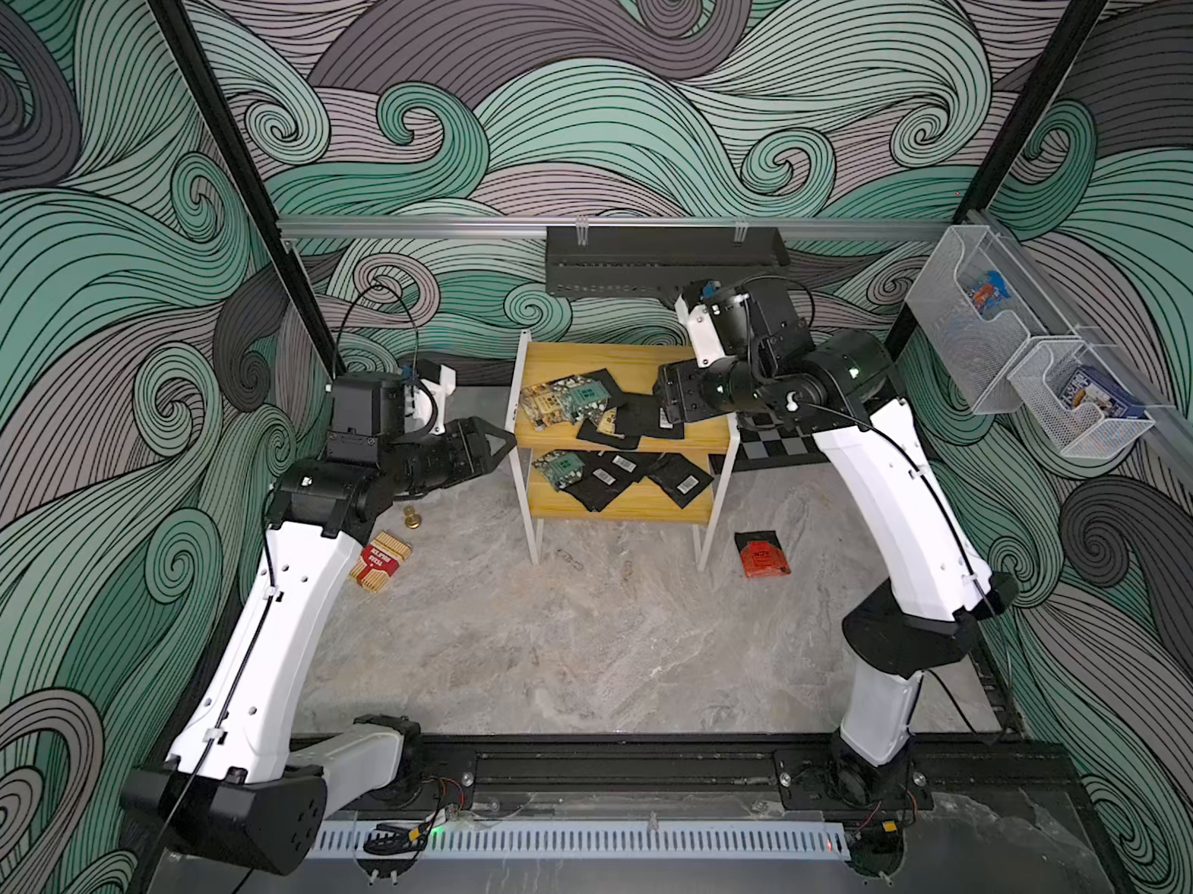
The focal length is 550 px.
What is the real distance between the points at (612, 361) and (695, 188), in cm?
37.1
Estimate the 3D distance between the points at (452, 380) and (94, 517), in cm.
43.6
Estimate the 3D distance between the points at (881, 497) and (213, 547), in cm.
90.0
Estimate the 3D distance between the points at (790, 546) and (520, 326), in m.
0.684
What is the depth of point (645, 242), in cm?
97.5
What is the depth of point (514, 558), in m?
0.974
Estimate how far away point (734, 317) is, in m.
0.488
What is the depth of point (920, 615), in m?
0.459
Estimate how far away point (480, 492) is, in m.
1.061
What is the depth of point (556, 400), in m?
0.749
